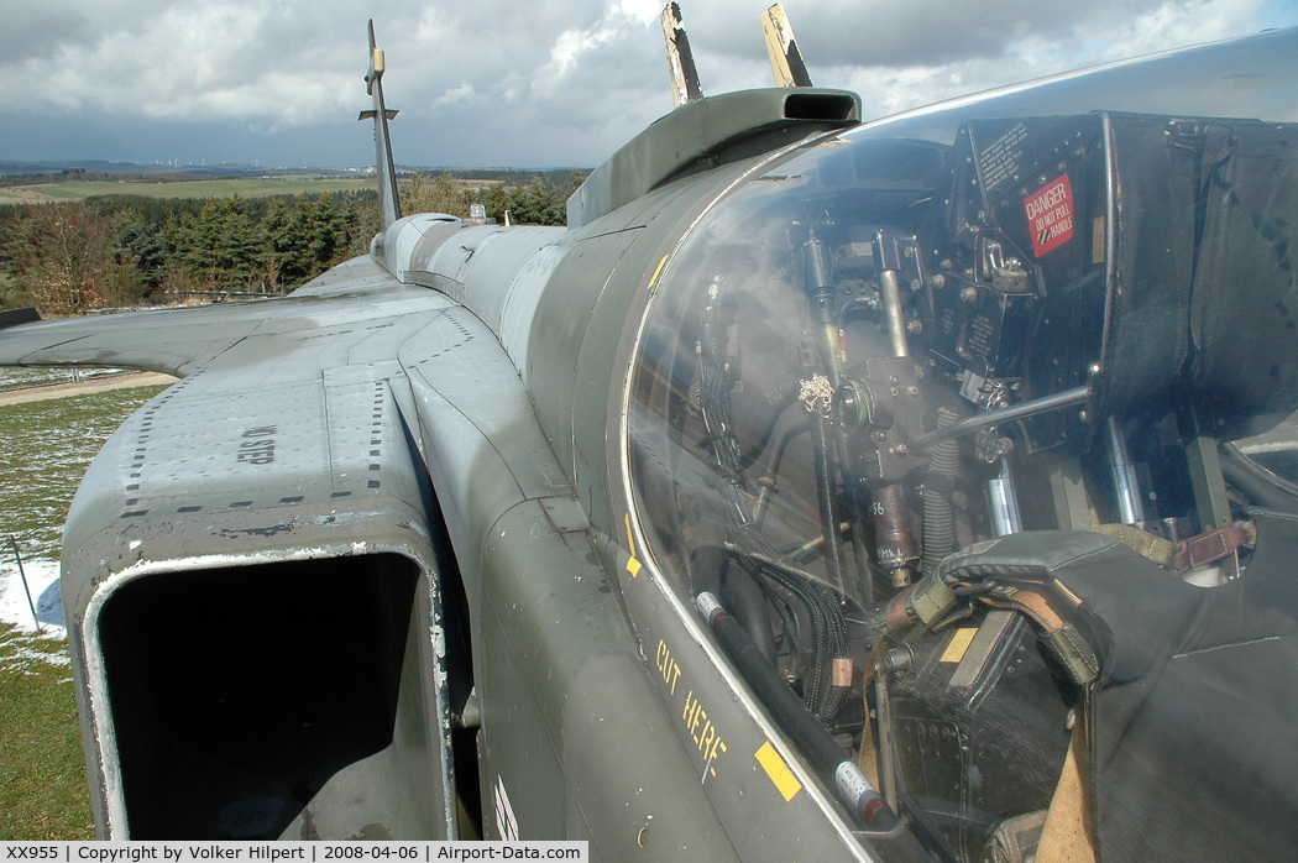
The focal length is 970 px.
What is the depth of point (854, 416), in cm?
94.5
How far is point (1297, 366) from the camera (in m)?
0.785
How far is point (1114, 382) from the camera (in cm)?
84.4
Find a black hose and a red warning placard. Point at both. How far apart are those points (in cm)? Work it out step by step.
Black hose: at (940, 495), depth ≈ 87.4 cm
Red warning placard: at (1050, 215), depth ≈ 95.9 cm
Offset across the image ≈ 30.1 cm
Depth offset = 95.9 - 87.4 = 8.5 cm
Total distance = √(offset across the image² + depth offset²) = √(30.1² + 8.5²) = 31.3 cm
